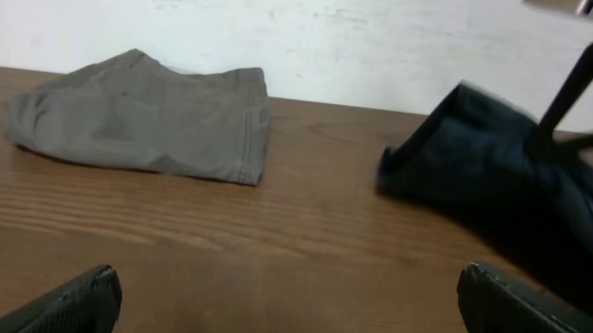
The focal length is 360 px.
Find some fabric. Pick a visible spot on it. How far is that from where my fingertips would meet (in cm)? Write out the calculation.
Where the fingertips would meet: pixel (286, 283), depth ≈ 9.5 cm
Fabric: pixel (126, 115), depth ≈ 42.7 cm
Ahead = object depth − fingertip depth = 42.7 − 9.5 = 33.2 cm
Right of the fingertips ≈ -19.4 cm
Down from the fingertips ≈ -8.2 cm
Straight-line distance = √(ahead² + right² + down²) = √(33.2² + (-19.4)² + (-8.2)²) = 39.3 cm
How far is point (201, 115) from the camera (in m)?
0.458
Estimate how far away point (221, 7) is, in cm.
53.0
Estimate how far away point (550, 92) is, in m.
0.600
